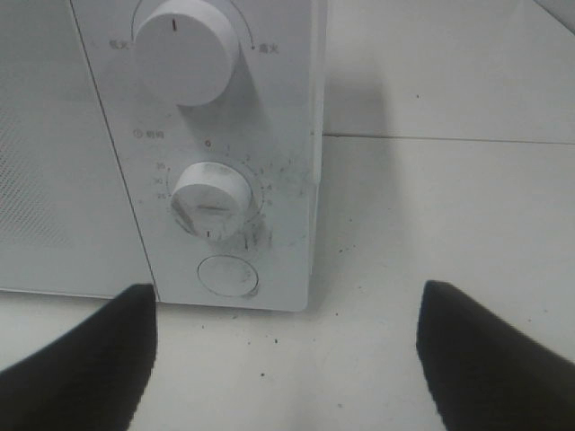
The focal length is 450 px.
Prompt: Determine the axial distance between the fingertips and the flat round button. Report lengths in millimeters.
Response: 129

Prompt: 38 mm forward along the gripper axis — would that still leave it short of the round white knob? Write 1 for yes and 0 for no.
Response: 1

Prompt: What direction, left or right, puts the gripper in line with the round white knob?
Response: left

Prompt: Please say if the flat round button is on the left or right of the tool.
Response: left

